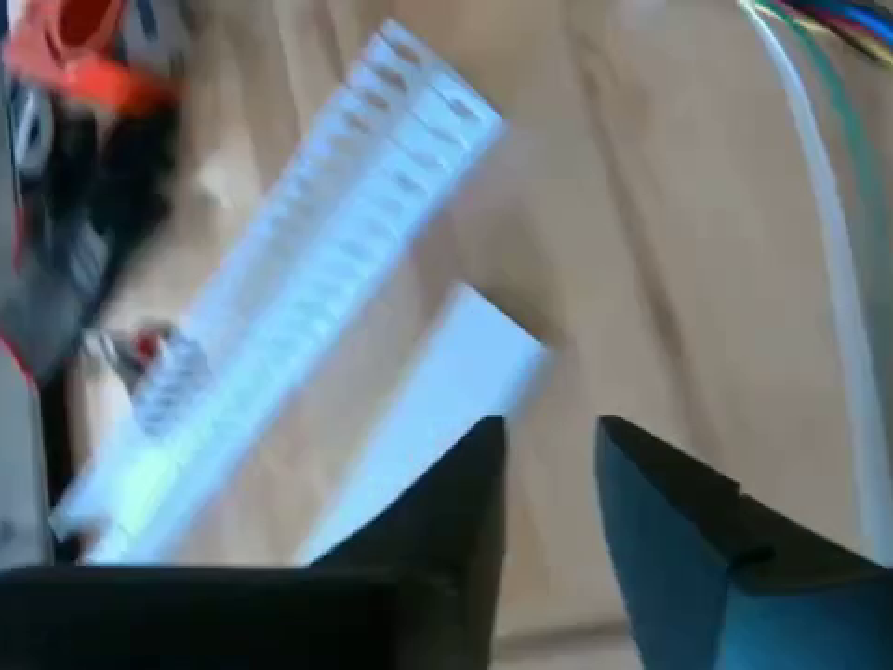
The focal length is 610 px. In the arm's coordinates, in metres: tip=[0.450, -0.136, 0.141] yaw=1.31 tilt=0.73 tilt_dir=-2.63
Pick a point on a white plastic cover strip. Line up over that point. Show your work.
White plastic cover strip: pixel (406, 127)
Going straight down, the gripper lands at: (720, 437)
Gap right in the picture ≈ -0.113 m
Gap up in the picture ≈ 0.136 m
Picture right, in the arm's axes = (cos(yaw), sin(yaw)) = (cos(1.31), sin(1.31)) = (0.258, 0.966)
Picture up, in the arm's axes = (-sin(yaw), cos(yaw)) = (-0.966, 0.258)
Move = gap right * picture right + gap up * picture up = -0.113 * (0.258, 0.966) + 0.136 * (-0.966, 0.258) = (-0.161, -0.074) m
Target = tip + move = (0.450, -0.136) + (-0.161, -0.074) = (0.289, -0.210) m
Distance to move = sqrt((-0.161)^2 + (-0.074)^2) = 0.177 m
Already lined up (within 0.02 m)? 0.177 >= 0.02, so no
